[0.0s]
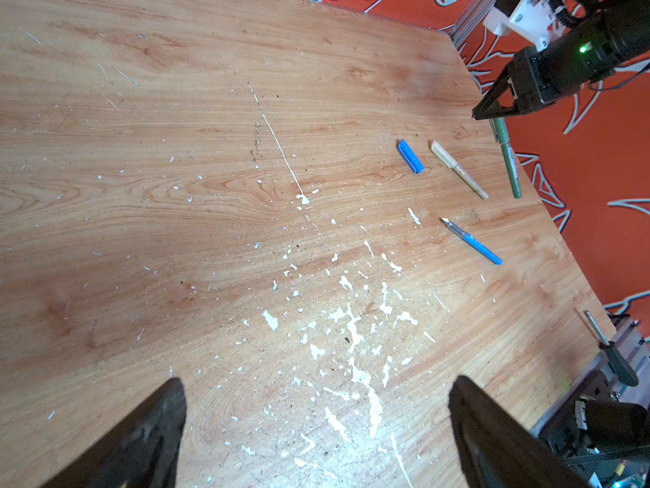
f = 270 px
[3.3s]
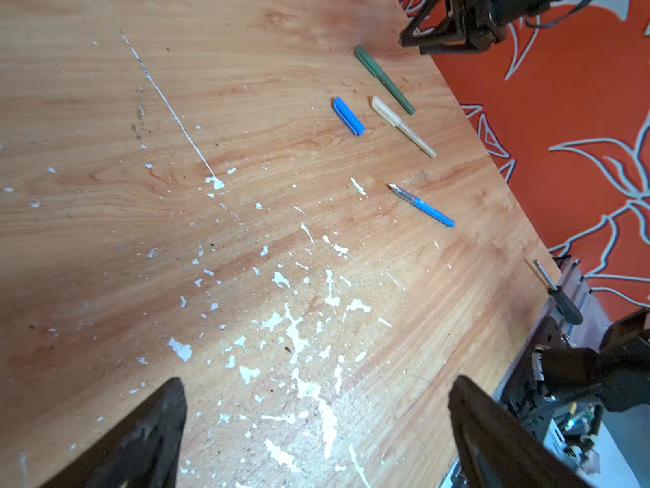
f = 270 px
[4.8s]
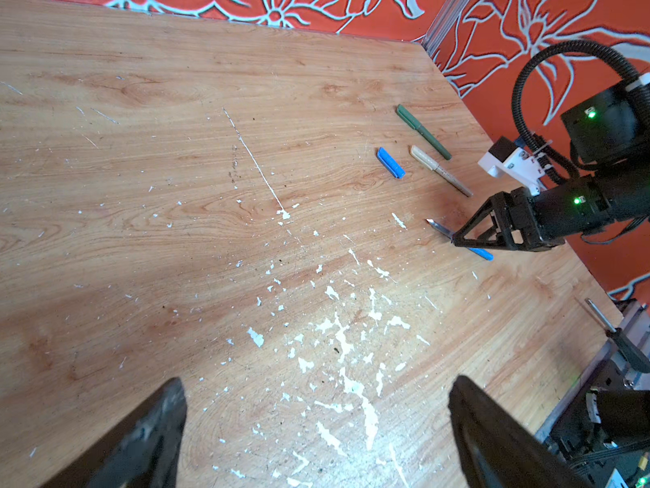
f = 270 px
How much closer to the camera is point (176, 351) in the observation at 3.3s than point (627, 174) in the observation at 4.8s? 0.072 metres
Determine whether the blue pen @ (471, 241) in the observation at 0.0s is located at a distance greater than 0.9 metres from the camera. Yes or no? No
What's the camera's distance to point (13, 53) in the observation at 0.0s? 0.251 metres
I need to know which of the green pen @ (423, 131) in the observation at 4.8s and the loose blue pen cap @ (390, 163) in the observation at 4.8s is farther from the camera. The green pen
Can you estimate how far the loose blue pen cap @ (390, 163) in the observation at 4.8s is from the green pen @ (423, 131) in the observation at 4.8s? 0.141 metres
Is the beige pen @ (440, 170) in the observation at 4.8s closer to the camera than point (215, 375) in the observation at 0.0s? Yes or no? No
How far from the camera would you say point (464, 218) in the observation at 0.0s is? 0.460 metres
